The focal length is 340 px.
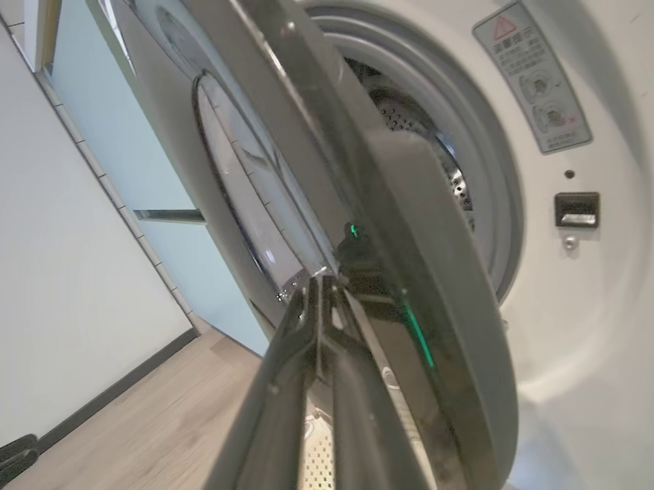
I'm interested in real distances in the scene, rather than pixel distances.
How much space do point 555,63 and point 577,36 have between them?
1.3cm

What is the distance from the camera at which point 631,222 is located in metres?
0.157

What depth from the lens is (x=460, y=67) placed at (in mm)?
179

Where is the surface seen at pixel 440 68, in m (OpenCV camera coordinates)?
(0.063, -0.098, 0.184)

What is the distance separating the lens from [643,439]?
0.716 ft

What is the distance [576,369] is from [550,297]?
0.060 metres

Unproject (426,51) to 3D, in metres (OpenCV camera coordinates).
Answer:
(0.056, -0.109, 0.185)

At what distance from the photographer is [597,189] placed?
160 mm

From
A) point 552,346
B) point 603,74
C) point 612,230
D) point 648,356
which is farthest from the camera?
point 552,346

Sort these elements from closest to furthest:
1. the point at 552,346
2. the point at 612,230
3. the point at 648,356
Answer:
the point at 612,230, the point at 648,356, the point at 552,346

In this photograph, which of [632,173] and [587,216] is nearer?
[632,173]

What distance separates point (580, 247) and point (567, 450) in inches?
7.83

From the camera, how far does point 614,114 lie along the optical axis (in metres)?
0.139

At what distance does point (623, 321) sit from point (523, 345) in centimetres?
7.3

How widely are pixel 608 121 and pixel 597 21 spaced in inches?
1.64

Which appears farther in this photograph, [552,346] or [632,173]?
[552,346]

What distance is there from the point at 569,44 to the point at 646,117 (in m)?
0.044

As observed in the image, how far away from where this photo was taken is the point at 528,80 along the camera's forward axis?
0.518ft

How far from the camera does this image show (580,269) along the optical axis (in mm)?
188

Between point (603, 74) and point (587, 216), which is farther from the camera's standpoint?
point (587, 216)

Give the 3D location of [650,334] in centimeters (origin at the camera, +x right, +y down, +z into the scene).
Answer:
(18.0, 5.0, 17.9)

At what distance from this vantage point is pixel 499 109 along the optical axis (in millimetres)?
177

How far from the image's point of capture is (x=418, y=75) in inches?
7.60
